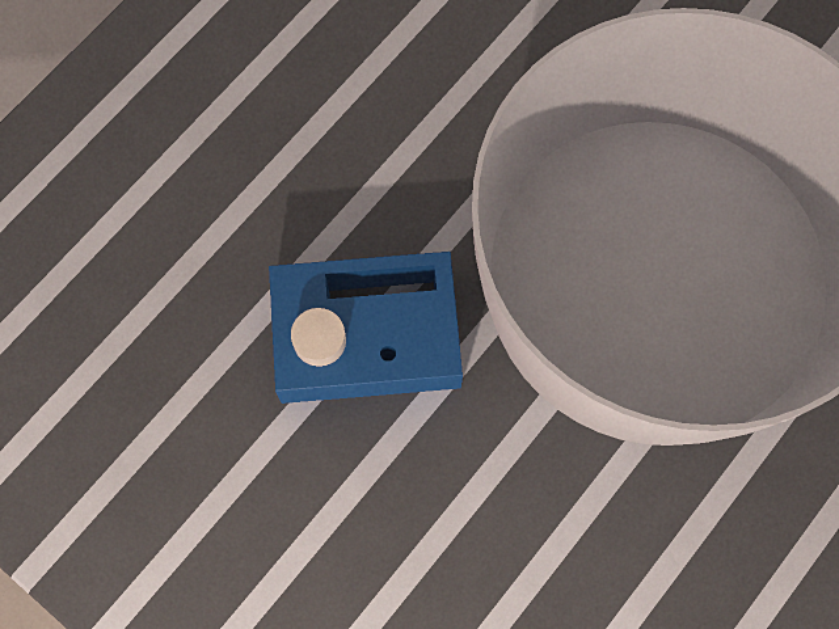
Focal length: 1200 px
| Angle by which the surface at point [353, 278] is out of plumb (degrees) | 0 deg |
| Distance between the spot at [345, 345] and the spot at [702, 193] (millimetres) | 219 mm |
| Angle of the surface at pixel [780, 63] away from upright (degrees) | 5 deg |
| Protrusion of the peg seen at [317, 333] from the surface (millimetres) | 13 mm |
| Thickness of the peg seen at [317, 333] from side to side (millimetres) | 27 mm |
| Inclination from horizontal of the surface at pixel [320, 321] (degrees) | 0 deg |
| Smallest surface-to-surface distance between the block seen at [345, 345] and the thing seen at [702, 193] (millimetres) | 15 mm |
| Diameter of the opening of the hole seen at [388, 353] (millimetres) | 8 mm |
